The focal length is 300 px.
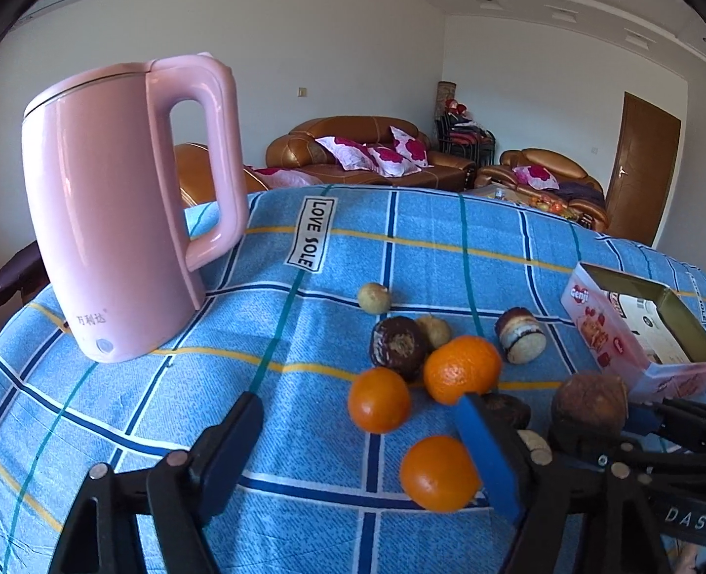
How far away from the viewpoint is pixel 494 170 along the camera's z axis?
2.955m

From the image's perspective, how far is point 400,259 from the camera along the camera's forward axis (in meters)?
0.287

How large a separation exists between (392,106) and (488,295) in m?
3.562

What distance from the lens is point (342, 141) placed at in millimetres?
2144

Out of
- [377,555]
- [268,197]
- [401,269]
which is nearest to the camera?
[377,555]

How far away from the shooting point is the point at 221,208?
0.208m

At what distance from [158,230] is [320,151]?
2195 millimetres

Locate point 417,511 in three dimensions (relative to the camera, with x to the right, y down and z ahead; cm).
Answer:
(3.1, 10.6, 11.3)

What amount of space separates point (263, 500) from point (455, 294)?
0.741 ft

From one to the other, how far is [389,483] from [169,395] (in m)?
0.144

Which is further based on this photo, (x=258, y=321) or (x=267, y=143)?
(x=267, y=143)

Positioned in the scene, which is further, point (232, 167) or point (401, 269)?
point (401, 269)

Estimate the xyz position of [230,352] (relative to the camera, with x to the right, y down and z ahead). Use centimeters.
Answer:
(-8.5, 4.3, 19.2)

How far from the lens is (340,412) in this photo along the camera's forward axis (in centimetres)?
16.3

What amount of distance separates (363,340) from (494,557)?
0.167m

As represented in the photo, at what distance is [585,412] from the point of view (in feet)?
0.355

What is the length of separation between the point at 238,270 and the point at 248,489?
0.208 metres

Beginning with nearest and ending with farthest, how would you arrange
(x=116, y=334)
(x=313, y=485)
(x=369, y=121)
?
(x=313, y=485)
(x=116, y=334)
(x=369, y=121)

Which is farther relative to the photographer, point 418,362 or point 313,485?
point 418,362

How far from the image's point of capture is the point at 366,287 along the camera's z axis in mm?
236

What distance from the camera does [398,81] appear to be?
2.986 metres

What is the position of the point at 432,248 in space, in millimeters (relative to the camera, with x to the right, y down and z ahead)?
(79, -39, 295)

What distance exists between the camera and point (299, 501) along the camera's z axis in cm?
11.4
